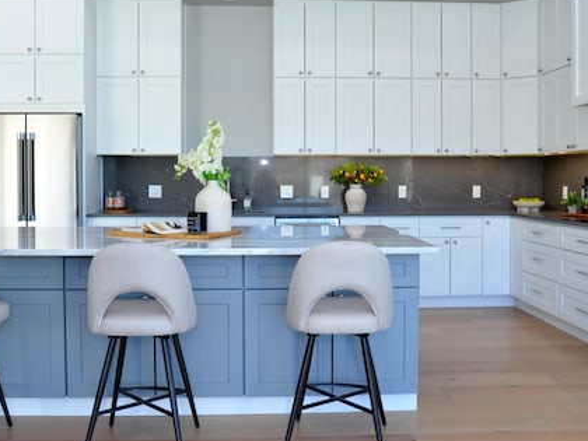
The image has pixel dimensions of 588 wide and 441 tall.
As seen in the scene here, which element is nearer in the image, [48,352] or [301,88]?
[48,352]

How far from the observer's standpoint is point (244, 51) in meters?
6.38

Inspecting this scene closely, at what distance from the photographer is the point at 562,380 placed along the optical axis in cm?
400

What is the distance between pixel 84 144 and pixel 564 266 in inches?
149

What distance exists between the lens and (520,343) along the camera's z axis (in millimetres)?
4838

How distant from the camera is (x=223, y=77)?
21.0ft

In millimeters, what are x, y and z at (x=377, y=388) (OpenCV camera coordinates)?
(361, 728, 3061)

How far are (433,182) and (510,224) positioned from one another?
2.95 ft

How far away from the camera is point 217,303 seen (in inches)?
133

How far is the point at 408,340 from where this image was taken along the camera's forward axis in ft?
11.2

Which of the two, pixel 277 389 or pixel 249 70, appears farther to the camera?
pixel 249 70

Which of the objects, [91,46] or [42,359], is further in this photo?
[91,46]

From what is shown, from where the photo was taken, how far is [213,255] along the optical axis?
3.31 metres

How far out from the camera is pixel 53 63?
18.4 feet

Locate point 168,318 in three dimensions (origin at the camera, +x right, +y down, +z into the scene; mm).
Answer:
(-507, 396, 2856)

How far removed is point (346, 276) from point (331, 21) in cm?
369

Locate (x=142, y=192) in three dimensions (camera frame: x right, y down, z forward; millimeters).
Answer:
(-1388, -256, 6422)

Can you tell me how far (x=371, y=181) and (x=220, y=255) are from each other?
10.2ft

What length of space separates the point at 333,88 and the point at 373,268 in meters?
3.46

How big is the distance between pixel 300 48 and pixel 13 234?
10.4ft

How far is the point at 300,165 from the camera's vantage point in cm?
647
